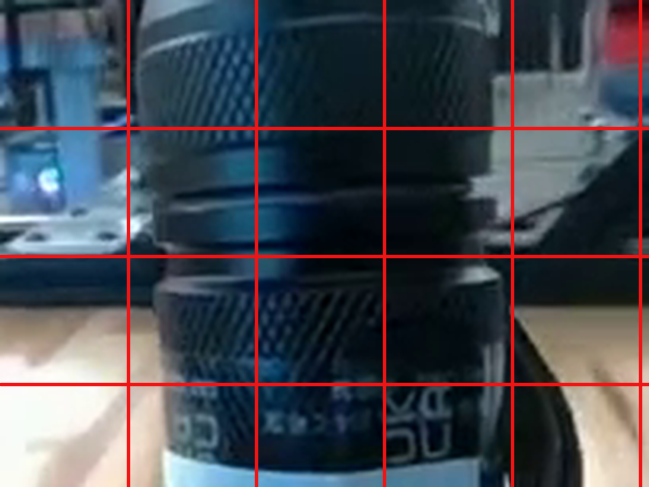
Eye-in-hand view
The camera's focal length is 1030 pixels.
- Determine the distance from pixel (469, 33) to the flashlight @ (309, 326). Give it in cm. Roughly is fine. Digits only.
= 2
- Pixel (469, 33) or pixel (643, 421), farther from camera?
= pixel (643, 421)
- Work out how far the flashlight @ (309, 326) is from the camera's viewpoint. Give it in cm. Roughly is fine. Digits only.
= 7
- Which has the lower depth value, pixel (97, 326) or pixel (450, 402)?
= pixel (450, 402)
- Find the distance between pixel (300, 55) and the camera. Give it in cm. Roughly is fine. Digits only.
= 7
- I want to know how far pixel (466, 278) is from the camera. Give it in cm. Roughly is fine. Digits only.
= 8
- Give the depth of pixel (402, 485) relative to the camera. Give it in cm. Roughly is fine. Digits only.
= 7
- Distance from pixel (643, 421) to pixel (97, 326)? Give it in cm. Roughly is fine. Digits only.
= 21
